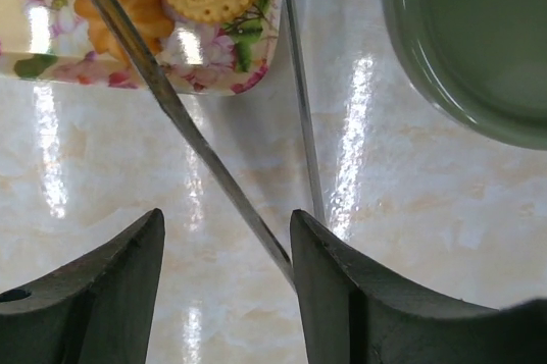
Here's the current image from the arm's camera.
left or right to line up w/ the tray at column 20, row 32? Left.
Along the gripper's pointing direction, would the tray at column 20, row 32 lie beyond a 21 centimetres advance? No.
